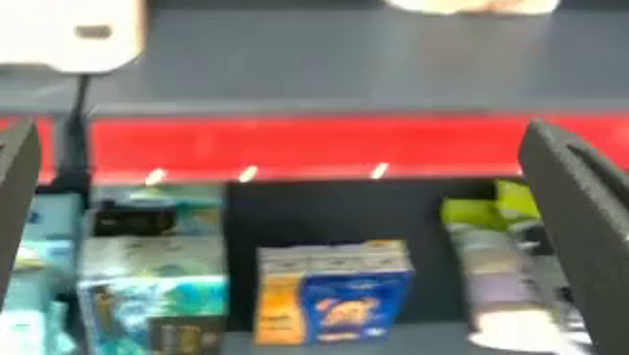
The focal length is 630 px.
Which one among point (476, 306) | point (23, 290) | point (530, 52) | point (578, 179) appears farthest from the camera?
point (476, 306)

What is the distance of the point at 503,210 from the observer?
0.867 m

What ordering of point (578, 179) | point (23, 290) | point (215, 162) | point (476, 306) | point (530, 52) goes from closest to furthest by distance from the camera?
point (578, 179)
point (215, 162)
point (530, 52)
point (23, 290)
point (476, 306)

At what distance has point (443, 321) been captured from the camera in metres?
0.817

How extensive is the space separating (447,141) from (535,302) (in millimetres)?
452

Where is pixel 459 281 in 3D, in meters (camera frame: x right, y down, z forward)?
(0.190, 0.137, 0.868)

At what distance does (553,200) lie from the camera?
12.3cm

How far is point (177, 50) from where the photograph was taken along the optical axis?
0.454m

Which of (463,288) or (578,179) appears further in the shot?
(463,288)

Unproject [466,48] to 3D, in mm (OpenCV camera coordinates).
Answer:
(117, -100, 500)

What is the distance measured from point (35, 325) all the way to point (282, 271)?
0.863 feet

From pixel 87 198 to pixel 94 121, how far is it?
0.423m

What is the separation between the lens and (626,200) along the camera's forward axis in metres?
0.113

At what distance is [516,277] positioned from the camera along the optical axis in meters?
0.838

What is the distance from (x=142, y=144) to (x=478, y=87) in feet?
0.777

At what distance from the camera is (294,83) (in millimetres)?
436

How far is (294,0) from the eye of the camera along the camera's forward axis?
530mm

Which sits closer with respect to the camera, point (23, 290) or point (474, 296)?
point (23, 290)

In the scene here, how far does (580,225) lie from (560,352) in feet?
2.473

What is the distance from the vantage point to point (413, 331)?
0.797 metres

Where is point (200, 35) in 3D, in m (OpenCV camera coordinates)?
(-0.088, -0.109, 0.474)

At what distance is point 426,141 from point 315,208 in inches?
19.00

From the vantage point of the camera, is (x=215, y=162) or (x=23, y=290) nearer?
(x=215, y=162)
